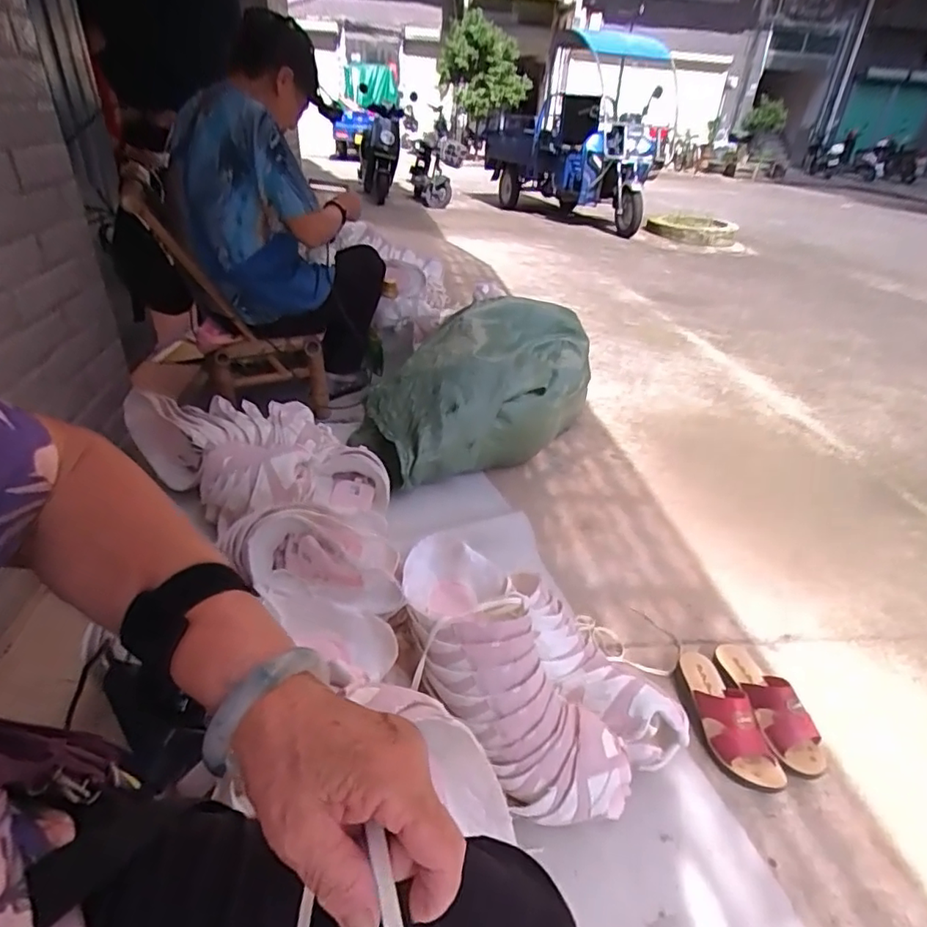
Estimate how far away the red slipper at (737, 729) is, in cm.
89.6
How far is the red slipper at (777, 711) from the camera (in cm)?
92.4
